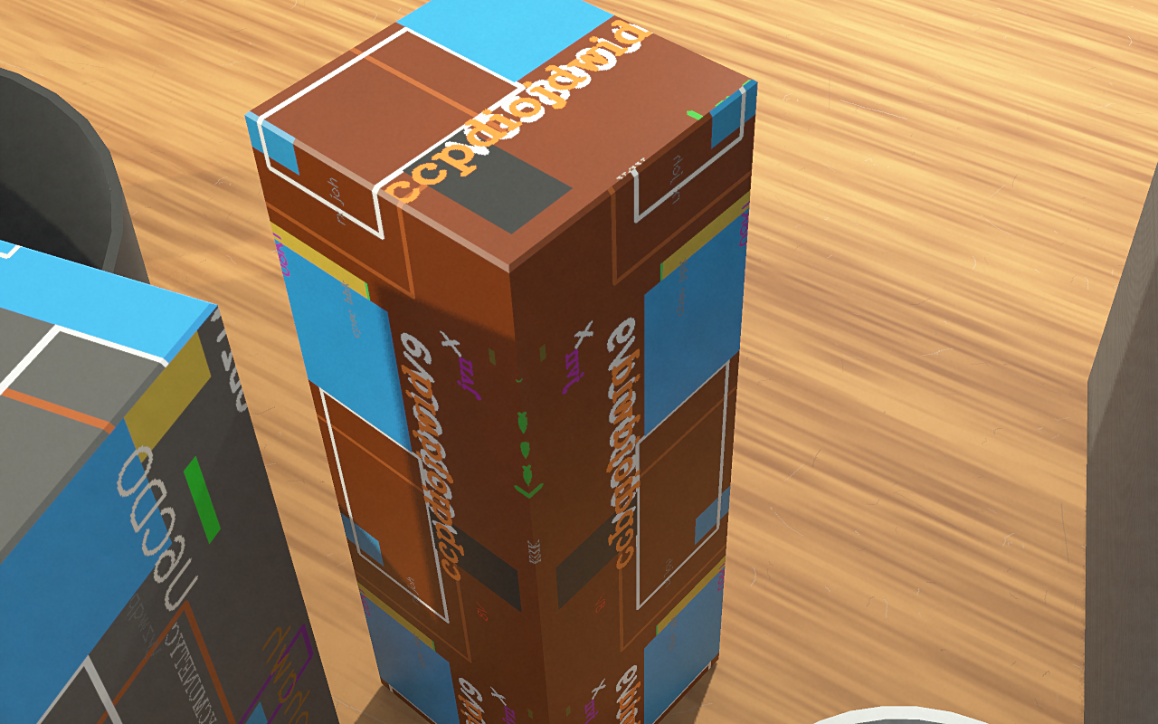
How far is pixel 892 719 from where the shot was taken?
0.996 ft

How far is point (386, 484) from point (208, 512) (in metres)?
0.09

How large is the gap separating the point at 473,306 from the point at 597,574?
93 mm

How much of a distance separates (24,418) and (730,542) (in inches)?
10.56

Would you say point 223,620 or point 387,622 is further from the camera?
point 387,622

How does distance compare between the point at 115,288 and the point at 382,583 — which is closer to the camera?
the point at 115,288

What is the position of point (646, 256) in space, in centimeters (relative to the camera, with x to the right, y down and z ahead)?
(1.3, -2.0, 27.4)

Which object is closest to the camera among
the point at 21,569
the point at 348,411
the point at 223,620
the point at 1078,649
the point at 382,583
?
the point at 21,569

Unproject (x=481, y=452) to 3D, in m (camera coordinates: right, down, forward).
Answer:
(-0.019, 0.018, 0.287)

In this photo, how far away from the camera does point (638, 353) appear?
0.29m

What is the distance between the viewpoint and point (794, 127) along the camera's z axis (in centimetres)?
58.7

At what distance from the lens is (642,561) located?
34.2cm

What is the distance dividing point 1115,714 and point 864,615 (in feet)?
0.27

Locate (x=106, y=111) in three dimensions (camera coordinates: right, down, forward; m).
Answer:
(-0.195, -0.103, 0.609)

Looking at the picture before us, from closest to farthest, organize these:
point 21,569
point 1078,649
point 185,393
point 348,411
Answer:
point 21,569
point 185,393
point 348,411
point 1078,649

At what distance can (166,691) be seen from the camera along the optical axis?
250 mm

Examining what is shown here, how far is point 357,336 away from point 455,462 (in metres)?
0.03

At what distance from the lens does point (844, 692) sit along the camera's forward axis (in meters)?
0.41

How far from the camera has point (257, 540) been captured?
0.27 m

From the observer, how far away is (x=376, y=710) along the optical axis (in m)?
0.41

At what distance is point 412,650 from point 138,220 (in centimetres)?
25.2

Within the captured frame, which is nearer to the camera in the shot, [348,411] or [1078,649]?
[348,411]

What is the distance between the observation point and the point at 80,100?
61.5 centimetres
